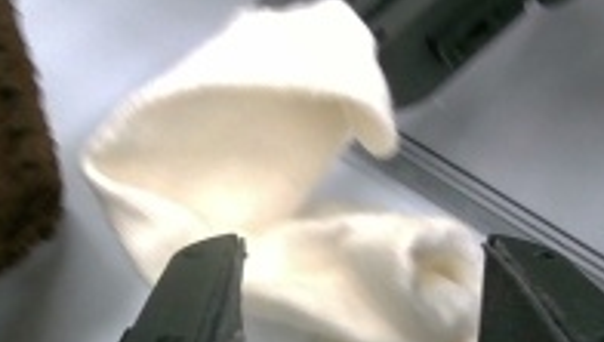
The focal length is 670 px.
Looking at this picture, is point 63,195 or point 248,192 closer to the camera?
point 248,192

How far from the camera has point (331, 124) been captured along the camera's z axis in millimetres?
111

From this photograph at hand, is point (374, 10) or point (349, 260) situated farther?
point (374, 10)

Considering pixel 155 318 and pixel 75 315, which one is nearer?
pixel 155 318

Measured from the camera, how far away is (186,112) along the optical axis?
106mm

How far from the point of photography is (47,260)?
0.522 feet

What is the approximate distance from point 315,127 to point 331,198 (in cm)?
7.6

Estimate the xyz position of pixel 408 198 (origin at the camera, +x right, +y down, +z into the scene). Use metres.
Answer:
(0.030, 0.008, 0.187)

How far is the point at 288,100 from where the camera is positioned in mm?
107

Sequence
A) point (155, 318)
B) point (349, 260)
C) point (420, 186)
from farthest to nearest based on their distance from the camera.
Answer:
point (420, 186) → point (349, 260) → point (155, 318)

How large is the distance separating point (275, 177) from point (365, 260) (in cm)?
2.3

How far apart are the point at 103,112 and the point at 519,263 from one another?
0.133 metres

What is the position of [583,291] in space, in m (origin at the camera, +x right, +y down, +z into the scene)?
(0.034, 0.014, 0.079)

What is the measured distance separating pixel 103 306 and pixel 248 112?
0.244 ft

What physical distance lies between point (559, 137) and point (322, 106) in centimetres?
12.8

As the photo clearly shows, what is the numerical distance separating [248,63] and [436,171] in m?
0.101

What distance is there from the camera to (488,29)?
15.8cm

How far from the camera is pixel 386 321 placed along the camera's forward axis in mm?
99

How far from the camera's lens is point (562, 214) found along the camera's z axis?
0.634 ft

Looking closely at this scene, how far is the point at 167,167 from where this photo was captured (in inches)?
4.38

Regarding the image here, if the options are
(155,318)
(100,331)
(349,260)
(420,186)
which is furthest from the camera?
(420,186)

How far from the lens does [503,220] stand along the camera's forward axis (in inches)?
7.37

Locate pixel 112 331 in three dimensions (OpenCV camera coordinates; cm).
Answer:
(-4.4, 3.7, 15.2)
